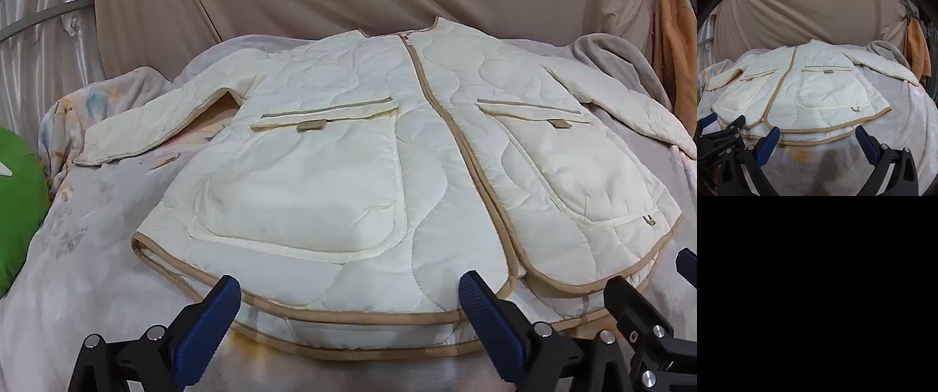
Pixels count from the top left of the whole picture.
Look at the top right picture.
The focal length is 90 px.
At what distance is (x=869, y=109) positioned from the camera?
15.9 centimetres

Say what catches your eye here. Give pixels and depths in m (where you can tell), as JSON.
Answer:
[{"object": "yellowish stain", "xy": [801, 155], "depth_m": 0.120}, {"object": "orange garment", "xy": [915, 50]}, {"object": "grey fleece blanket", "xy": [900, 128]}]

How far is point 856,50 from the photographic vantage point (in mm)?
432

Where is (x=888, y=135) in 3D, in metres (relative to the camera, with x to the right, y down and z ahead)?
(0.139, 0.066, 0.132)

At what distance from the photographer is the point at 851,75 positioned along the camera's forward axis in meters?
0.244

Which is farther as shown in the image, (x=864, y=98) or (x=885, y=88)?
(x=885, y=88)

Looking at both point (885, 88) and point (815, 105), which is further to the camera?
point (885, 88)

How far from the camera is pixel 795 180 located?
9.1cm

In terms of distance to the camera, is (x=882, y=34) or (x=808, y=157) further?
(x=882, y=34)

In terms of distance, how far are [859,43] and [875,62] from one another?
1.033ft

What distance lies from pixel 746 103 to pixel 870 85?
0.306m

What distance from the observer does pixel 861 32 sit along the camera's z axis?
477 mm

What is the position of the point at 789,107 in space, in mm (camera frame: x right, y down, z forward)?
(-50, 11, 164)

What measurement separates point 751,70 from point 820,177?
18.21 inches

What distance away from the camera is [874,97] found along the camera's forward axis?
18.0cm

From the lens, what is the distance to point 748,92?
0.196 m

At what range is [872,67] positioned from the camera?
0.327 meters

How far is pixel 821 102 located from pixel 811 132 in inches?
2.29
